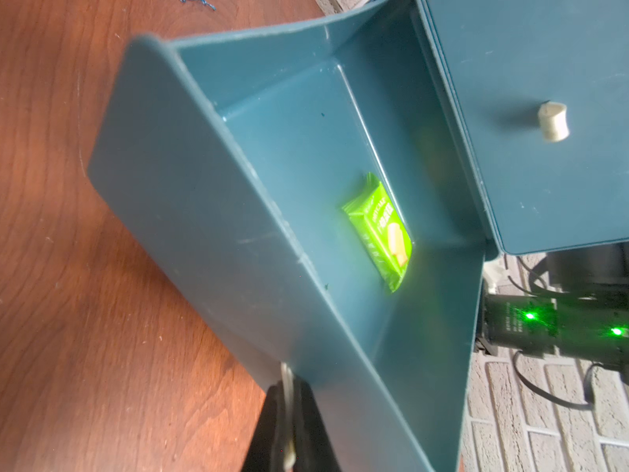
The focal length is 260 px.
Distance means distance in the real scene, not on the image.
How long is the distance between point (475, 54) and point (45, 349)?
25.6cm

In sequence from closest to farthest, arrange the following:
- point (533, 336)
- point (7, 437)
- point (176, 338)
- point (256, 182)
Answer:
point (256, 182) → point (7, 437) → point (176, 338) → point (533, 336)

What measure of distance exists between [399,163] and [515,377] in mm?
568

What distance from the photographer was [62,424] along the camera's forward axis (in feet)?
0.352

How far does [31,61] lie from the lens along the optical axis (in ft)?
0.417

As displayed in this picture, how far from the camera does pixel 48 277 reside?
114mm

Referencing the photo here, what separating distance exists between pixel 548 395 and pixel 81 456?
70.6 cm

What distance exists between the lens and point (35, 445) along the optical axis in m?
0.100

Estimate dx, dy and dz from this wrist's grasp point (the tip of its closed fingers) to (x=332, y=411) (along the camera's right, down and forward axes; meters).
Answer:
(0.015, 0.008, 0.003)

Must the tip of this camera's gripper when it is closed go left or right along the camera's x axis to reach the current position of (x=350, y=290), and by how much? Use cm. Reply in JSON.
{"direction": "right", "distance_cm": 3.3}

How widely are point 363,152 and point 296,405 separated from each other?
0.185m

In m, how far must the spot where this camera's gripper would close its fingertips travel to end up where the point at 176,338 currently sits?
0.097

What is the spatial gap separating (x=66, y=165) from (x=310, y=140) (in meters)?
0.137

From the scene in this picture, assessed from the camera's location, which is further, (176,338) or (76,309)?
(176,338)

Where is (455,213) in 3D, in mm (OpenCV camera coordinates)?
(122, -18, 244)

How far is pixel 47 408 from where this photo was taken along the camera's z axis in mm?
105

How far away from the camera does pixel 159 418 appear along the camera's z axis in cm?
13.7

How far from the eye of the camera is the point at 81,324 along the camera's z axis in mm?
120

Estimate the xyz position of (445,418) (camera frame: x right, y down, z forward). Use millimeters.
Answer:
(73, 97, 155)

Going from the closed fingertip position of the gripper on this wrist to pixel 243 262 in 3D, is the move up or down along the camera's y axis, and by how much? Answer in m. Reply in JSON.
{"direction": "up", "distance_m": 0.045}

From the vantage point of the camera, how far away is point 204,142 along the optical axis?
0.194ft

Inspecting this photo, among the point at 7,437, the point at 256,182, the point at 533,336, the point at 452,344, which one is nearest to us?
the point at 256,182

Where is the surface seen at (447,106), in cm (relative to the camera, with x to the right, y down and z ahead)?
(8.3, -7.6, 17.6)

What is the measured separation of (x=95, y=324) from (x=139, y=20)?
0.647 feet

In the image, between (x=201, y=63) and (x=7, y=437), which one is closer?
(x=201, y=63)

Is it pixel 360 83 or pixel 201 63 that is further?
pixel 360 83

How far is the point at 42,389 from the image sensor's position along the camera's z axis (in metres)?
0.105
